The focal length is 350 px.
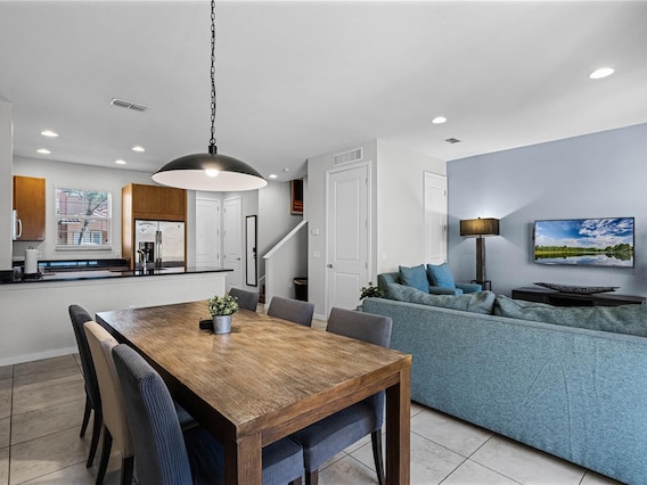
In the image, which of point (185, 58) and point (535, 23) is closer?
point (535, 23)

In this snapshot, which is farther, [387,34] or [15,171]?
[15,171]

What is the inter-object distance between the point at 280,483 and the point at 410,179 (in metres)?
4.79

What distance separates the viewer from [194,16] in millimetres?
2195

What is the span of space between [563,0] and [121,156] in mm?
5913

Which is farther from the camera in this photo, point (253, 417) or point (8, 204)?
point (8, 204)

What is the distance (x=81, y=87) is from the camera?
10.3ft

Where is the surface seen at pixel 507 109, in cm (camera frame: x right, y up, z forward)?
(202, 146, 376)

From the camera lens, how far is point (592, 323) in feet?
6.19

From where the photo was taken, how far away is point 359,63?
9.02 ft

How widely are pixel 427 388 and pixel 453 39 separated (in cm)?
253

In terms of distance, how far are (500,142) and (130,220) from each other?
6.22 meters

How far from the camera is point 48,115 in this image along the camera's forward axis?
388 cm

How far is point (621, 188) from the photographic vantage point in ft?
14.4

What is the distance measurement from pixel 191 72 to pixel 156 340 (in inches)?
86.5

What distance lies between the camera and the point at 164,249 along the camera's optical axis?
639 centimetres

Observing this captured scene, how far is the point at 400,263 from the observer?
5.19 metres

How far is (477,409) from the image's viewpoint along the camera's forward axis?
2.27 metres

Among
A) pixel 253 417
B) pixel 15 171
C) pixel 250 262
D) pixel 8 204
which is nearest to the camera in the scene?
pixel 253 417

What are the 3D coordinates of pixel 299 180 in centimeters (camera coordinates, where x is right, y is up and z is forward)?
(-56, 142, 794)

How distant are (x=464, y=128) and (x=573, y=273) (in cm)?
260

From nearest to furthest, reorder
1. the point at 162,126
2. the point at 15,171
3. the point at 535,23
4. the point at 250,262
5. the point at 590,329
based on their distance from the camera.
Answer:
the point at 590,329, the point at 535,23, the point at 162,126, the point at 15,171, the point at 250,262

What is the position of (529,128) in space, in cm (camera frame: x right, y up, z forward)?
(263, 147, 438)
